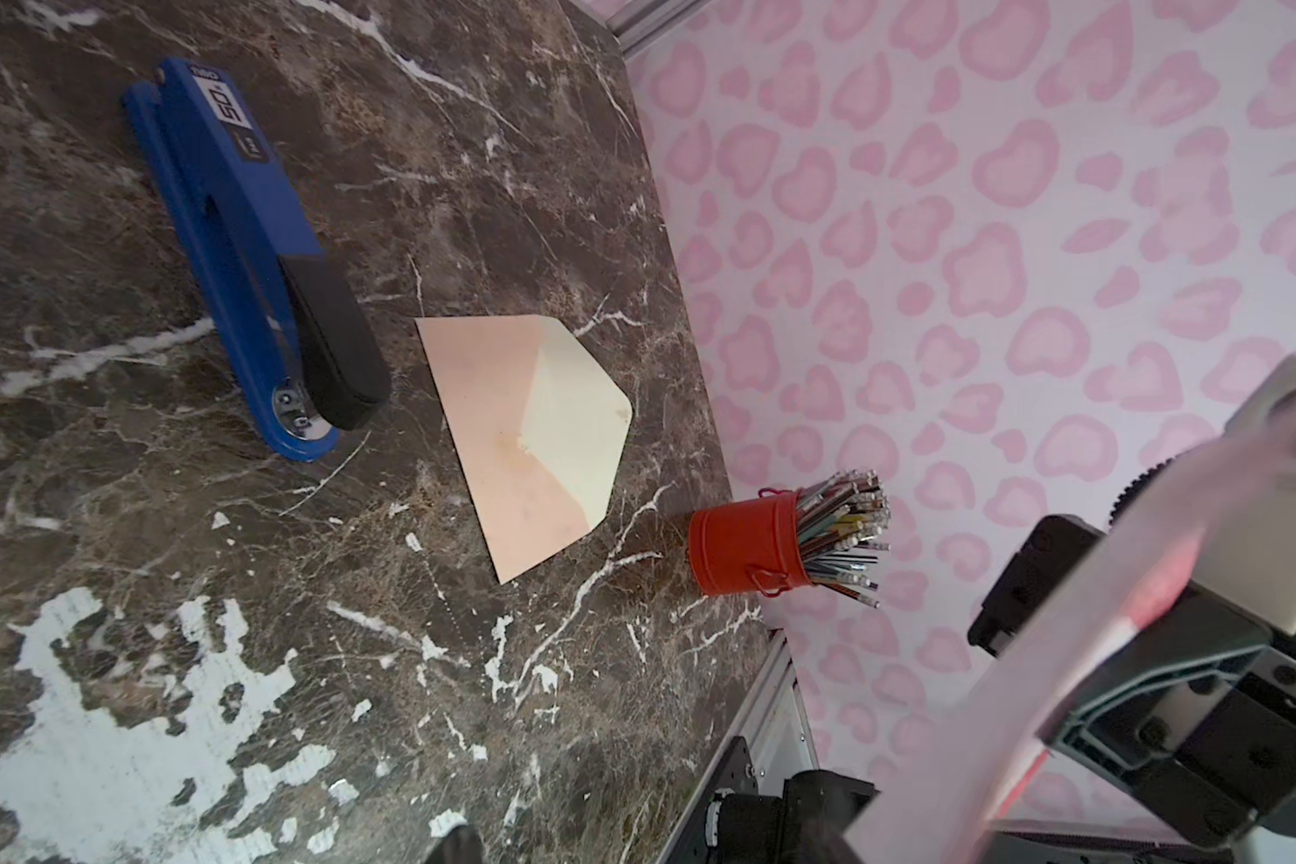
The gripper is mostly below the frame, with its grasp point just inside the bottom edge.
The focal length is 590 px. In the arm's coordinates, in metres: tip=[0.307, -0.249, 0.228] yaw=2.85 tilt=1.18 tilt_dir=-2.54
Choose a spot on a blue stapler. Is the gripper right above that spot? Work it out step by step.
Blue stapler: pixel (314, 376)
Going straight down, the gripper lands at: (103, 798)
Gap right in the image ≈ 0.019 m
Gap up in the image ≈ 0.152 m
Image right, in the arm's axes = (cos(yaw), sin(yaw)) = (cos(2.85), sin(2.85)) = (-0.958, 0.287)
Image up, in the arm's axes = (-sin(yaw), cos(yaw)) = (-0.287, -0.958)
Move = gap right · image right + gap up · image up = 0.019 · (-0.958, 0.287) + 0.152 · (-0.287, -0.958) = (-0.062, -0.140) m
Target = tip + move = (0.307, -0.249) + (-0.062, -0.140) = (0.245, -0.389) m
Distance to move = √((-0.062)² + (-0.140)²) = 0.153 m
Lined up (within 0.02 m)? 0.153 ≥ 0.02, so no
